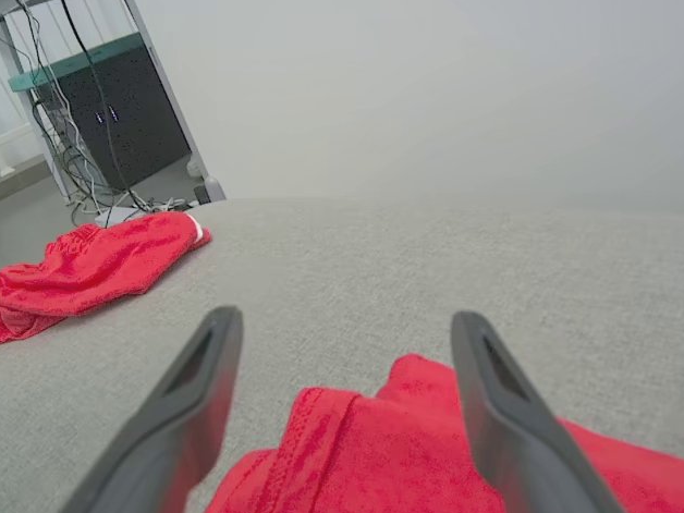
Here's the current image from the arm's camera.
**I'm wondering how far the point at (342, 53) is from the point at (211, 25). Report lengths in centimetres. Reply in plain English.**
The distance is about 27.3 centimetres.

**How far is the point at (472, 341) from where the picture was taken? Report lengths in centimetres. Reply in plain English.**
It's 9.7 centimetres away.

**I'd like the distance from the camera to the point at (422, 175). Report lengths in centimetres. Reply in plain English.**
It's 79.1 centimetres away.

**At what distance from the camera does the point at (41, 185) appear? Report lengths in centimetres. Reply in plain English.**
Around 280.7 centimetres.

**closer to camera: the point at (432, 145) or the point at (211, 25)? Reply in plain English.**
I'd say the point at (432, 145).

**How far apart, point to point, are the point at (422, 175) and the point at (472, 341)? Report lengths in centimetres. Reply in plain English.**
I get 71.3 centimetres.

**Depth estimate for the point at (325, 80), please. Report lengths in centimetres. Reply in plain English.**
Looks like 81.3 centimetres.

